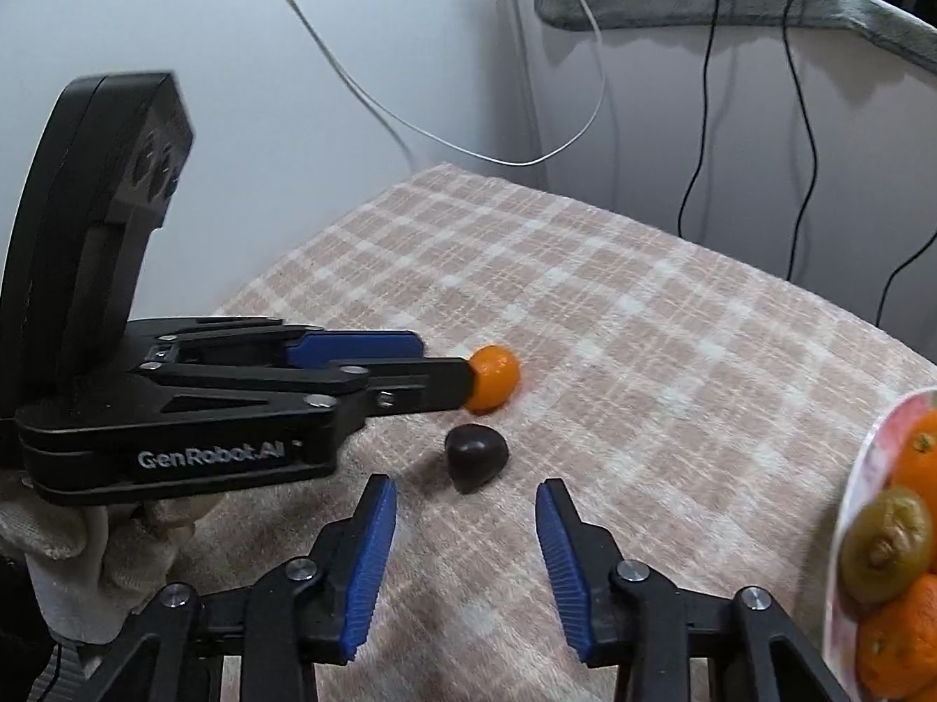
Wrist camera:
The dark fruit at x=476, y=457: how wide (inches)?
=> 0.9 in
